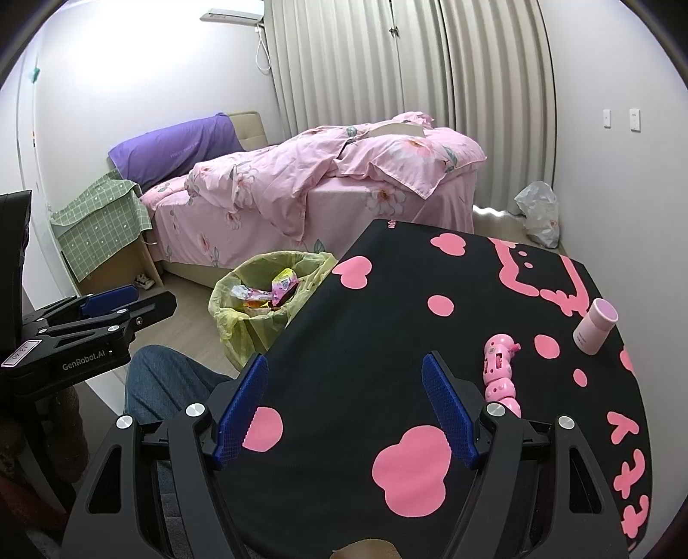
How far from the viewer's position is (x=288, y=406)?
9.59 inches

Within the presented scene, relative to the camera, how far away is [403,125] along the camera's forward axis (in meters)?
0.732

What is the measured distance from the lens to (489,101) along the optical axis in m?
1.514

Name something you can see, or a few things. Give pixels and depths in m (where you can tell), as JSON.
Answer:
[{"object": "tabletop", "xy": [387, 344], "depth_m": 0.307}, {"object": "pink toy", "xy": [499, 370], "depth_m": 0.230}, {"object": "small pink bottle", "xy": [595, 327]}]

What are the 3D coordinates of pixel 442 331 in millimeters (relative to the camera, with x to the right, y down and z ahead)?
(123, 53, 317)

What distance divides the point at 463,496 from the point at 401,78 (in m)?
2.589

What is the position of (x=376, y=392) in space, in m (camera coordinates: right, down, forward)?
(0.032, 0.105, 0.255)

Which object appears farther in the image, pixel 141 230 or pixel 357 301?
pixel 141 230

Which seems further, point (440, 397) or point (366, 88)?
point (366, 88)

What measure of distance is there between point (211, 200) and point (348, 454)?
960 millimetres

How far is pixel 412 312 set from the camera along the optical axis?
34.9cm

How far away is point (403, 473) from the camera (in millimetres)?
182

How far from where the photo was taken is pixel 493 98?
4.852 ft

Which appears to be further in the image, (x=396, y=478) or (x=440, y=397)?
(x=396, y=478)

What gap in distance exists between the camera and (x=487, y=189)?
6.380 ft

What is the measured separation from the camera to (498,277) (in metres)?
0.405

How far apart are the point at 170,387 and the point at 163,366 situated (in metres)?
0.048

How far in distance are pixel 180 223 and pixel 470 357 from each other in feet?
4.628
